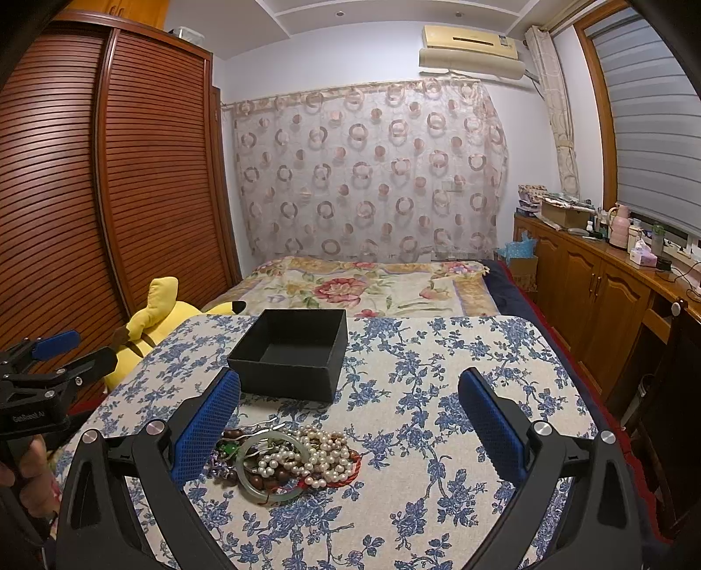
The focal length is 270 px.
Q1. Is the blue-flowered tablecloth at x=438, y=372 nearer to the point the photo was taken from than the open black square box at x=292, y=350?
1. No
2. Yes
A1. 2

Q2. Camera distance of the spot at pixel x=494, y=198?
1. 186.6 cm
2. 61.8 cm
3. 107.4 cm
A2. 1

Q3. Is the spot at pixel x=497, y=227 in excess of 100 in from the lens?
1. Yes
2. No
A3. 2

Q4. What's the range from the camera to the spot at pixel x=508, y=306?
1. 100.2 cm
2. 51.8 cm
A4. 1

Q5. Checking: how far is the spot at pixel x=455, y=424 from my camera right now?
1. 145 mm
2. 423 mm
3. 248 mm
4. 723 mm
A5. 3

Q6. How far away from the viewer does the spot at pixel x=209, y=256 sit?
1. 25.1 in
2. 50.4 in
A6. 2

